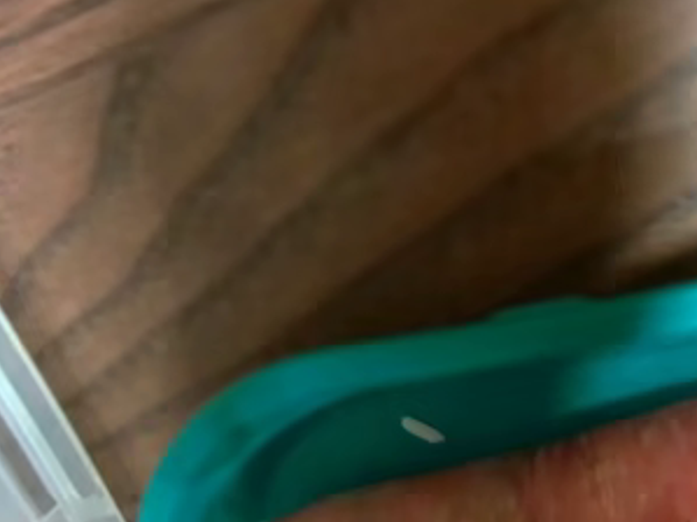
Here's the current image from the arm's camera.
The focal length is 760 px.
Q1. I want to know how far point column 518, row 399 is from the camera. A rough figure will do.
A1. around 10cm

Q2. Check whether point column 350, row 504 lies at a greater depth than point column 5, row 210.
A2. no

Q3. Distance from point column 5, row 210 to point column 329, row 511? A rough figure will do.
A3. around 7cm

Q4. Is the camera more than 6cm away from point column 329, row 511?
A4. yes

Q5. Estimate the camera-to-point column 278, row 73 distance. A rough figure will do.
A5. around 10cm

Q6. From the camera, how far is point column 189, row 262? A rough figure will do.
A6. around 12cm

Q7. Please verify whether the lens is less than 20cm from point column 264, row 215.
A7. yes

